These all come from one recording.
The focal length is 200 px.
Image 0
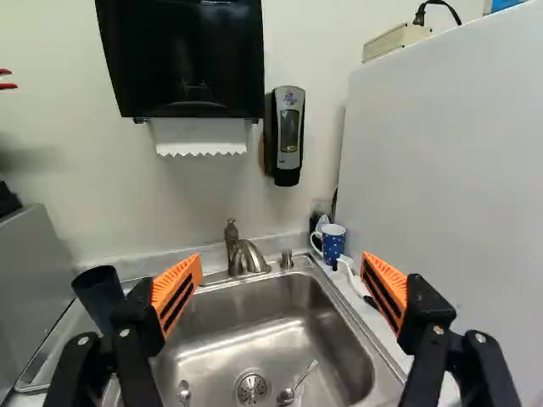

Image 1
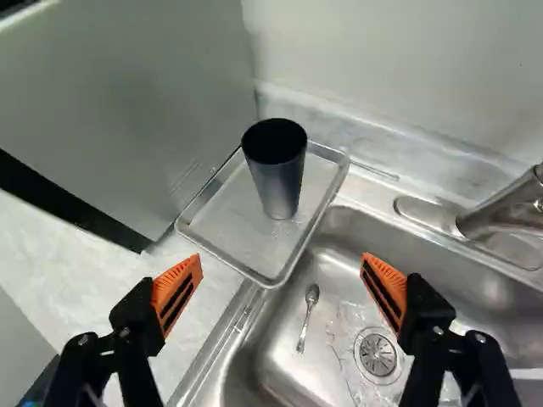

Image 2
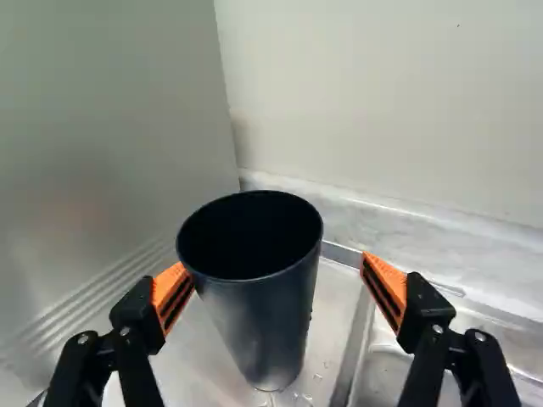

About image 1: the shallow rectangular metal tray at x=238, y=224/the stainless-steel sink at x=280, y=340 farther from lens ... The stainless-steel sink
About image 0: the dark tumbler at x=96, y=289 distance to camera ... 45.6 cm
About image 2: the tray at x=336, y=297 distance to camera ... 26.6 cm
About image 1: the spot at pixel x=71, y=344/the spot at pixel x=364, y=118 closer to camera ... The spot at pixel x=71, y=344
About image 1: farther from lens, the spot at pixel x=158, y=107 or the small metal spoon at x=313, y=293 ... The small metal spoon at x=313, y=293
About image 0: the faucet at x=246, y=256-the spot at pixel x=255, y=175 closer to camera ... The faucet at x=246, y=256
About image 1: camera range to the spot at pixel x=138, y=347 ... 9.8 cm
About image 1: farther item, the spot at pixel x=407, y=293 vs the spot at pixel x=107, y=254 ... The spot at pixel x=107, y=254
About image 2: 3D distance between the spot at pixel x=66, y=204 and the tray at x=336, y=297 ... 28.7 cm
